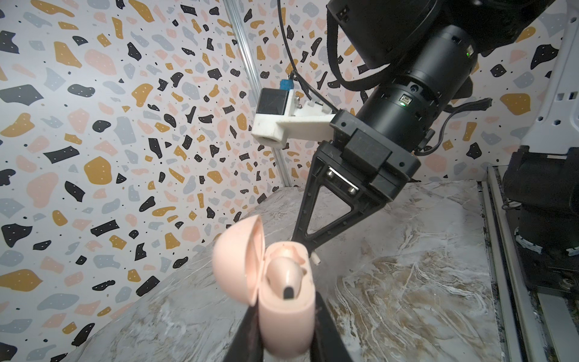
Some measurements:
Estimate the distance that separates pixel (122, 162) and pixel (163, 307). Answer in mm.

I'd say 373mm.

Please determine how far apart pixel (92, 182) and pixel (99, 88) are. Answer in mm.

It comes to 223mm.

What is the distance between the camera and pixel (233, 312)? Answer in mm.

Depth: 410mm.

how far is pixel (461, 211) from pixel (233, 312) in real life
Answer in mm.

approx 536mm

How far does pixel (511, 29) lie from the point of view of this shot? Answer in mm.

Its depth is about 148mm.

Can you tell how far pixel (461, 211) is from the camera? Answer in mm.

Roughly 458mm from the viewpoint.

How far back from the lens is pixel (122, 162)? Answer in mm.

The depth is 556mm.

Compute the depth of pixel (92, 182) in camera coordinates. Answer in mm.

Roughly 509mm from the viewpoint.

